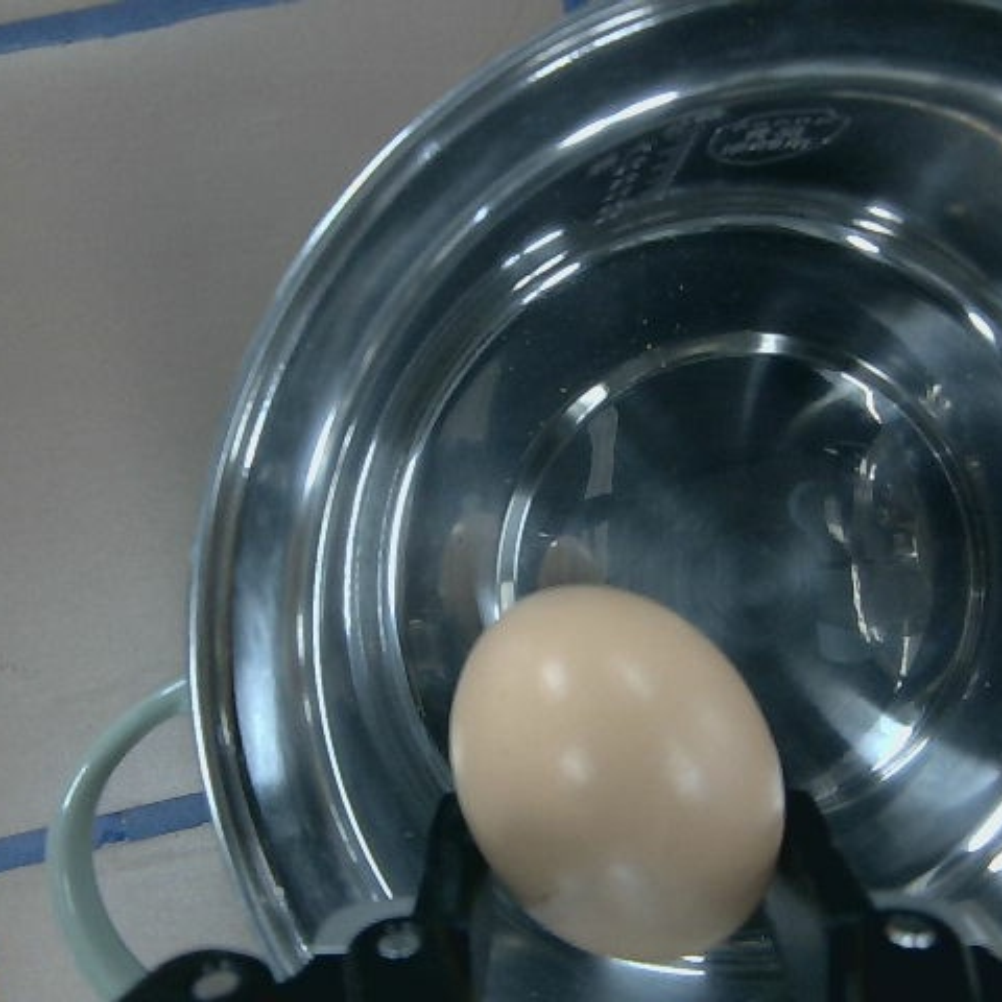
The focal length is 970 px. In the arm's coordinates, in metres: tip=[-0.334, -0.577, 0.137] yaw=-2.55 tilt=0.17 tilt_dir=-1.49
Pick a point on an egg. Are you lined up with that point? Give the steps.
Egg: at (614, 760)
Where the gripper would land: (623, 851)
Error right in the image: about -0.005 m
Error up in the image: about 0.020 m
Image right, in the arm's axes = (cos(yaw), sin(yaw)) = (cos(-2.55), sin(-2.55)) = (-0.830, -0.558)
Image up, in the arm's axes = (-sin(yaw), cos(yaw)) = (0.558, -0.830)
Move = error right * image right + error up * image up = -0.005 * (-0.830, -0.558) + 0.020 * (0.558, -0.830) = (0.015, -0.014) m
Target = tip + move = (-0.334, -0.577) + (0.015, -0.014) = (-0.319, -0.591) m
Distance to move = sqrt(0.015^2 + (-0.014)^2) = 0.021 m
Lined up (within 0.02 m)? 0.021 >= 0.02, so no
